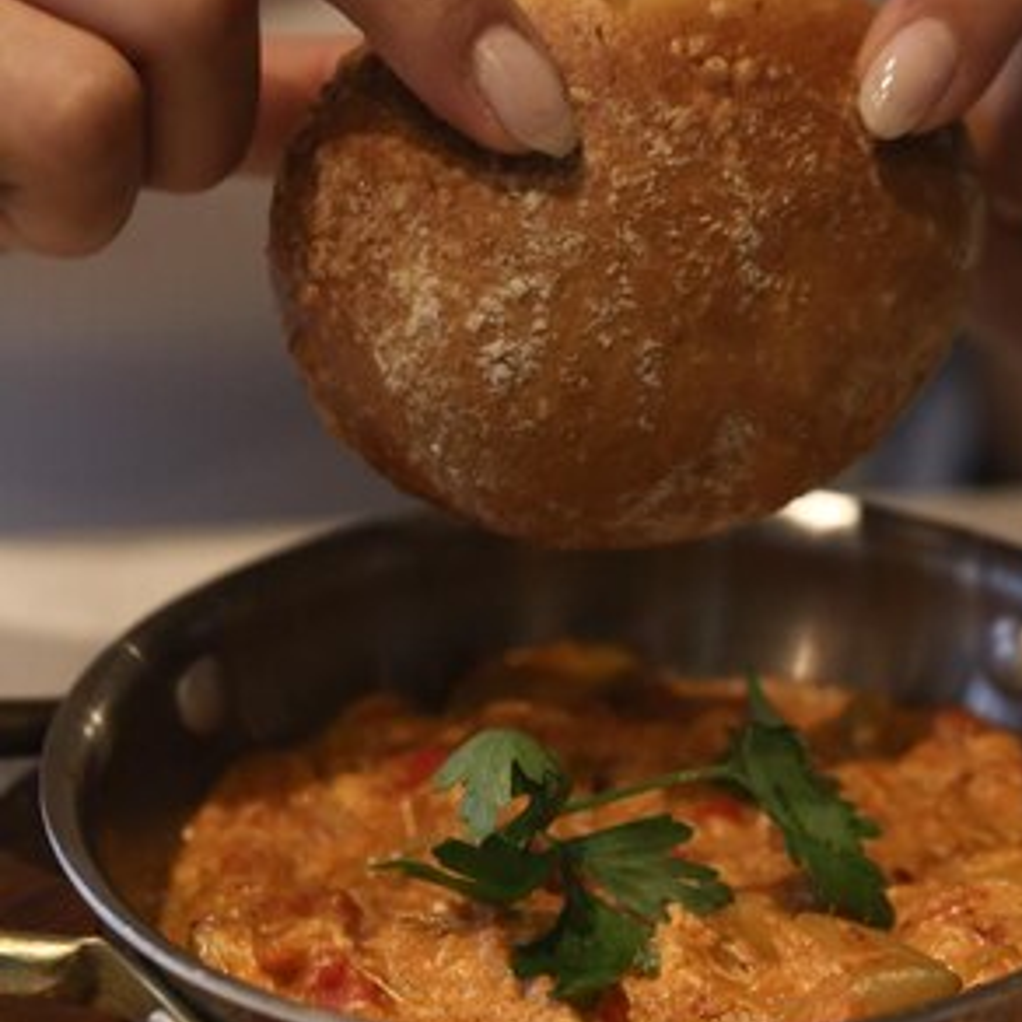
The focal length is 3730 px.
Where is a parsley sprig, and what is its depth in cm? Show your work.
Position in the image: (635, 848)
Opposite edges: (383, 866), (876, 827)
Span in the image = √((876 - 383)² + (866 - 827)²) = 495 px
Physical span ≈ 7.2 cm
Depth = focal length · physical span / span in the image = 3730 · 7.2 / 495 = 54.3 cm
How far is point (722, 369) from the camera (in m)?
0.536
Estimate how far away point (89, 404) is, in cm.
76.3
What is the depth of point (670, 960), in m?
0.540
